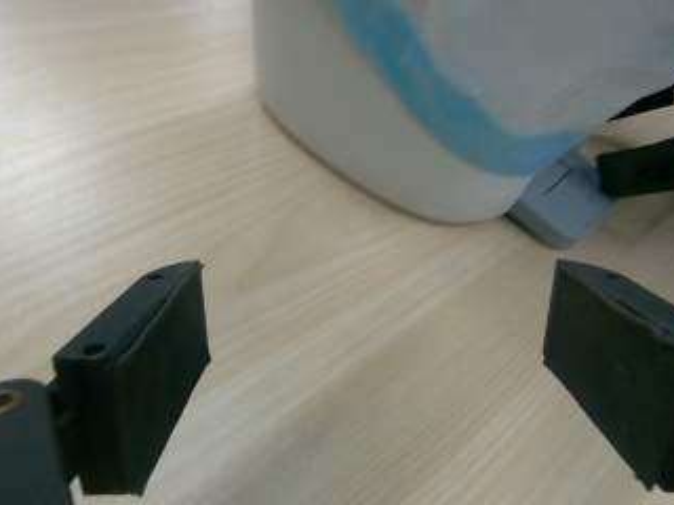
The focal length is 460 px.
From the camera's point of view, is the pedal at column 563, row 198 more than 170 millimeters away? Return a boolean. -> True
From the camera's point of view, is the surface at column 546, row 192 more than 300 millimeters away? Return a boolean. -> False
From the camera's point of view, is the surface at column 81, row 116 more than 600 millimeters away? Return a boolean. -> False
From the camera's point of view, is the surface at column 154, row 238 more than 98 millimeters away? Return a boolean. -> True
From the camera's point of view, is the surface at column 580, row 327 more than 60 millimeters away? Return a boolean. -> True
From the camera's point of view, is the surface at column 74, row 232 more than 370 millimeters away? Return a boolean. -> False
